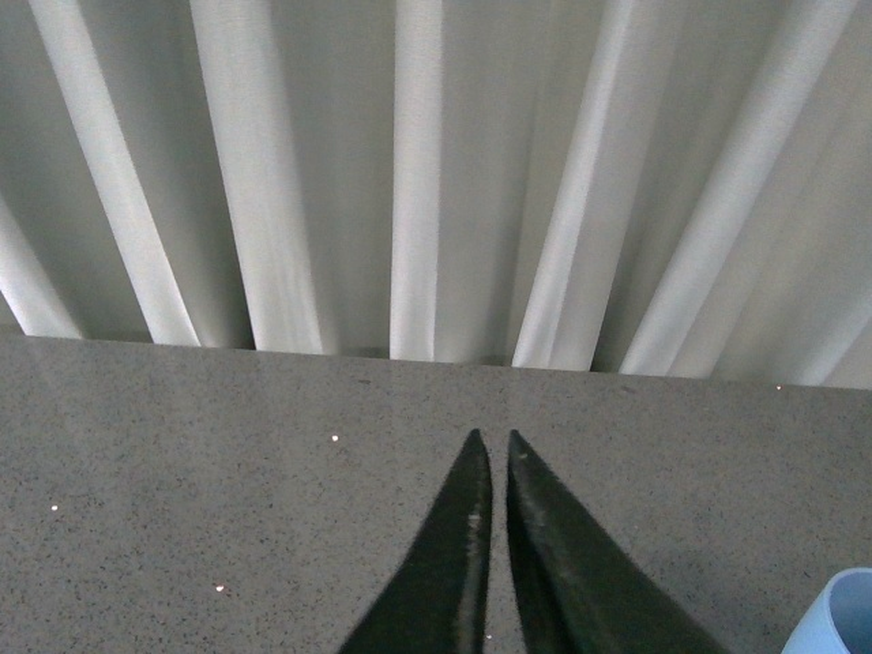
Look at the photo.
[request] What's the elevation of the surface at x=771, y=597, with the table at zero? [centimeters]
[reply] around 0.0 cm
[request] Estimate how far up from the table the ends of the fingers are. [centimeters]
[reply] around 29.4 cm
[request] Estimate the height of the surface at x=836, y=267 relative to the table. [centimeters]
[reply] around 13.5 cm
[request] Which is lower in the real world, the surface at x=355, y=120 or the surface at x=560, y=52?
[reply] the surface at x=355, y=120
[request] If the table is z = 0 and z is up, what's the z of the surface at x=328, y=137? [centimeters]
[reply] around 23.4 cm
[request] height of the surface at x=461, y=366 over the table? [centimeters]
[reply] around 0.0 cm
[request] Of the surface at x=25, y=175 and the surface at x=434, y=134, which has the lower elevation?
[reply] the surface at x=25, y=175
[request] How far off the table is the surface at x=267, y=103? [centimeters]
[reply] around 26.8 cm
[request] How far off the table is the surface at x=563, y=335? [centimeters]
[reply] around 5.0 cm
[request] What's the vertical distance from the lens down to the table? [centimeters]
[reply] around 36.9 cm
